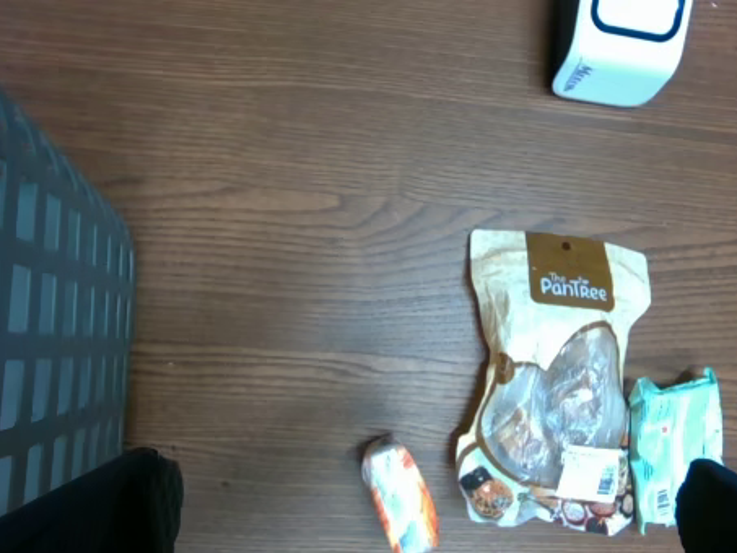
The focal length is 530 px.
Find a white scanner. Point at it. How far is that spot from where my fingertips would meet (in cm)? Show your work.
Where the fingertips would meet: pixel (419, 481), depth ≈ 9.5 cm
White scanner: pixel (620, 34), depth ≈ 39.5 cm
Forward = object depth - fingertip depth = 39.5 - 9.5 = 30.0 cm
Right of the fingertips ≈ 14.8 cm
Down from the fingertips ≈ -22.9 cm
Total distance = √(forward² + right² + down²) = √(30.0² + 14.8² + (-22.9)²) = 40.5 cm
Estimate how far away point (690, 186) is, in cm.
46.4
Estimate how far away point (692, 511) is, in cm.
9.2
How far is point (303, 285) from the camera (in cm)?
40.5
